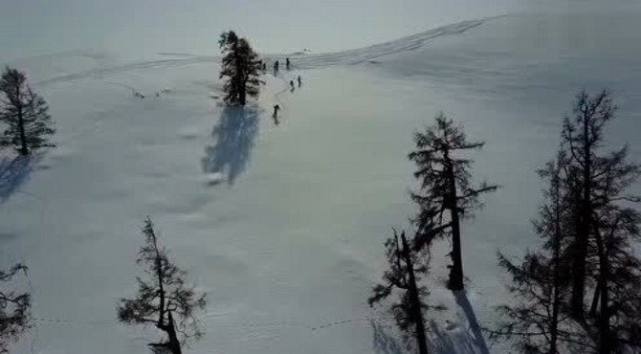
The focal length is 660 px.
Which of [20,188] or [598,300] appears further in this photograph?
[20,188]

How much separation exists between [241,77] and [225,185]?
1858 cm

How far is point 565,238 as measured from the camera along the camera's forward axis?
102ft

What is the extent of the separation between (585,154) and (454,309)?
1054 centimetres

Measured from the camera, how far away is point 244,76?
65688mm

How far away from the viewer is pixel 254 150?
5641 centimetres

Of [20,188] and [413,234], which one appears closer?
[413,234]

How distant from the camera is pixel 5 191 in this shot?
164 ft

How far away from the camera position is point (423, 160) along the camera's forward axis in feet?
113

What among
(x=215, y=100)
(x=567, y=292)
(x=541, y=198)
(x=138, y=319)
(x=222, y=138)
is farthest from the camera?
(x=215, y=100)

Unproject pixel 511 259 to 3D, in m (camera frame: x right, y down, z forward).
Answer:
(11.09, 4.81, 38.34)

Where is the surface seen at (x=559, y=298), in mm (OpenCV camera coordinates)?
(8434, 4310, 23312)

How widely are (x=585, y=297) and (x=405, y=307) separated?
37.6 ft

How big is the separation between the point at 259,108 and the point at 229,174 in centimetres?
1627

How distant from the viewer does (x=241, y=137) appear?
194ft

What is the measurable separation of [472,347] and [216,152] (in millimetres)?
31468

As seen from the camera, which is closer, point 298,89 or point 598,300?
point 598,300

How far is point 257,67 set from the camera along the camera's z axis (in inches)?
2574

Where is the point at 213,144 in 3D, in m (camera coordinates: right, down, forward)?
(-9.32, -2.80, 57.66)

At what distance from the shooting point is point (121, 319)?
82.8ft

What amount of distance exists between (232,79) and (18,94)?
773 inches

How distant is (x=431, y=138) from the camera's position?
113 ft

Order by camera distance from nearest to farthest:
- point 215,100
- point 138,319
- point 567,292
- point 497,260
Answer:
point 138,319 < point 567,292 < point 497,260 < point 215,100
